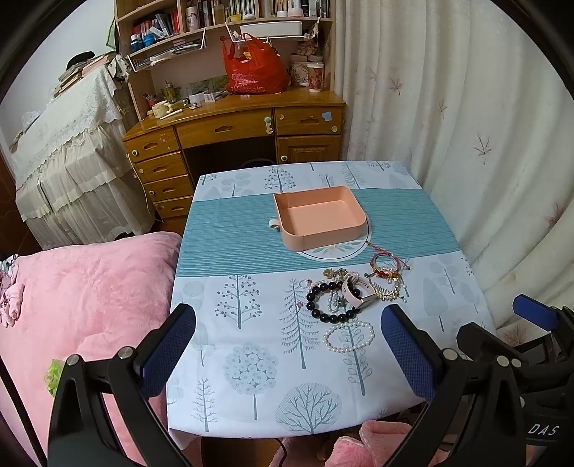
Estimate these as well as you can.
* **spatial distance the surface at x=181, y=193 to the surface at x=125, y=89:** 0.811 m.
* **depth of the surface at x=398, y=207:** 0.518 m.
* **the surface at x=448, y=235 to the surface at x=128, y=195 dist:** 1.547 m.
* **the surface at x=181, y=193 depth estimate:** 1.215 m.
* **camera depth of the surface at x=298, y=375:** 0.302 m.
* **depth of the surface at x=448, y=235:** 0.455 m.
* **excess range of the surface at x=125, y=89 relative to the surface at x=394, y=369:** 0.523 m.
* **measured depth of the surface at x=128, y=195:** 1.089 m.
